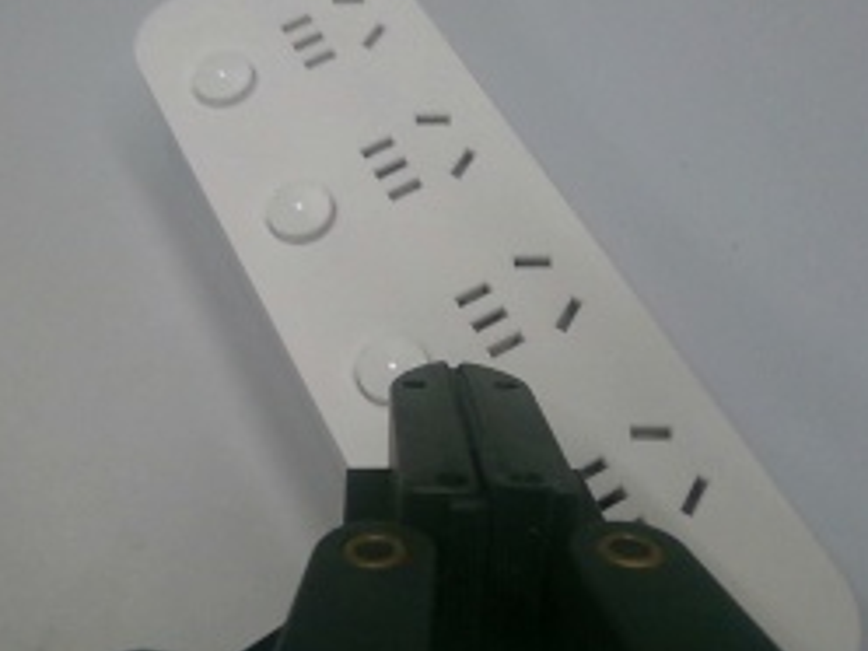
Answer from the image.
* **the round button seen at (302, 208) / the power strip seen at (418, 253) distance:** 3 cm.
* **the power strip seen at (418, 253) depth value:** 16 cm.
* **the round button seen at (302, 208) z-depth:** 16 cm.
